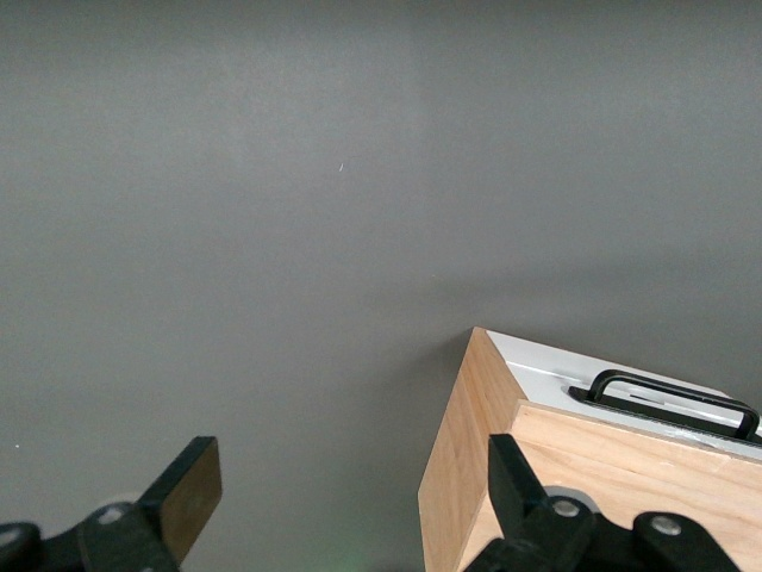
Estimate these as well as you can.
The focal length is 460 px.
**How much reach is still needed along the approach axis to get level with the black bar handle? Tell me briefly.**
Still 10.7 inches.

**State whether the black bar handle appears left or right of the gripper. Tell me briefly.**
Easy: right.

